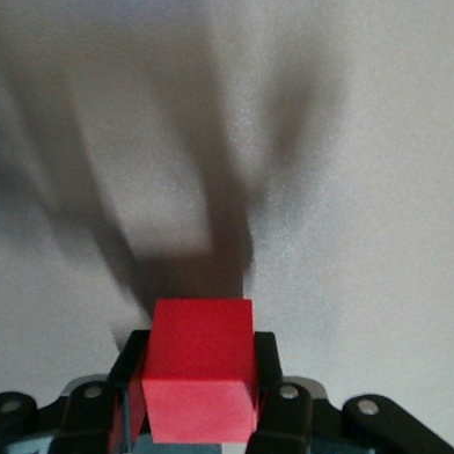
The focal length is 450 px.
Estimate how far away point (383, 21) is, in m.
0.120
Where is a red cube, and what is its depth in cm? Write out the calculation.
Pixel: (199, 378)
Endpoints: (199, 299), (199, 442)
Span in pixels = 442 - 299 = 143 px
Real span ≈ 4.4 cm
Depth = focal length · real span / span in pixels = 450 · 4.4 / 143 = 13.8 cm
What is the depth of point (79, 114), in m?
0.129
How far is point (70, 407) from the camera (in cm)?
11.0
